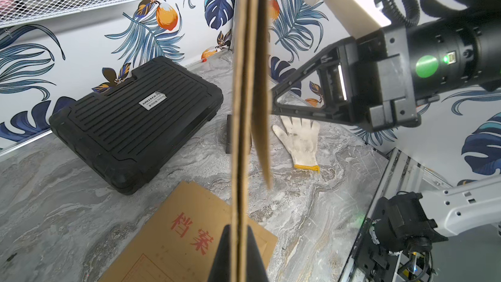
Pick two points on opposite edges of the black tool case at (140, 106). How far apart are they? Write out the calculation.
Real size ≈ 36.0 cm
Endpoints: (86, 163), (181, 66)
Size in the image = √((181 - 86)² + (163 - 66)²) = 136 px
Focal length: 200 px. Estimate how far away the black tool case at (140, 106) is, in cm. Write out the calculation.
Depth = focal length · real size / size in the image = 200 · 36.0 / 136 = 52.9 cm
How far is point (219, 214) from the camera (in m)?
0.46
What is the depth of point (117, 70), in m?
0.61
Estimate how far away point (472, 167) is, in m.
0.55
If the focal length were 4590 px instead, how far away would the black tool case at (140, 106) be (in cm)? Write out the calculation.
Depth = focal length · real size / size in the image = 4590 · 36.0 / 136 = 1215.0 cm
